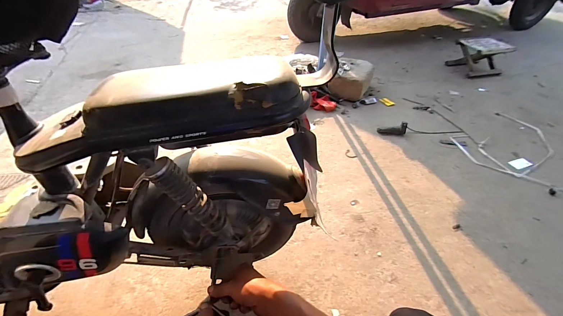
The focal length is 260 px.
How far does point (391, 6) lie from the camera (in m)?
1.60

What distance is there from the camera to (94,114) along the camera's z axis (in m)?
0.35

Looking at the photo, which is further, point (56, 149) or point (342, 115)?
point (342, 115)

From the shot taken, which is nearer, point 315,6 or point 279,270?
point 279,270

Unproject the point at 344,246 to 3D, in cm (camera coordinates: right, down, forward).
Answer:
(20.3, 28.4, 82.8)

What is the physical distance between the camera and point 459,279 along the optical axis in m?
0.73

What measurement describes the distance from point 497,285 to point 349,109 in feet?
3.06

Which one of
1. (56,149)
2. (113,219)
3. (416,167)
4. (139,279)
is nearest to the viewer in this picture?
(56,149)

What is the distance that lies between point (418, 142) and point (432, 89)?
44.0 cm

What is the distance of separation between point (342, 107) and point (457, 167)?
23.91 inches

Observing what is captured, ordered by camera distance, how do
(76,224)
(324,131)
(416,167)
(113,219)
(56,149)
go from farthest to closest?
(324,131) > (416,167) > (113,219) > (76,224) > (56,149)

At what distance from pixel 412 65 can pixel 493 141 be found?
0.74 m

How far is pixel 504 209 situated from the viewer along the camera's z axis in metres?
0.84

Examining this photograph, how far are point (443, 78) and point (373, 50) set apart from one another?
610 millimetres

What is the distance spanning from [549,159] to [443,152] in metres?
0.33

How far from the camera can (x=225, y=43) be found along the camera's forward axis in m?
2.03

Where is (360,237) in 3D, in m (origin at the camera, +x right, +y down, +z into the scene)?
(0.259, 0.261, 0.843)

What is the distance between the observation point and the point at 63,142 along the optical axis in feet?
1.20

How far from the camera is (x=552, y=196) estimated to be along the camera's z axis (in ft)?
2.71

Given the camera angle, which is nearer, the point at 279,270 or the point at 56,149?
the point at 56,149

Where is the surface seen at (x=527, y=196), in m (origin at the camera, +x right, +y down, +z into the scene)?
(0.851, 0.133, 0.892)

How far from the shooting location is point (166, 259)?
563 millimetres

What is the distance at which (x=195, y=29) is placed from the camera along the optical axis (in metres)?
2.13
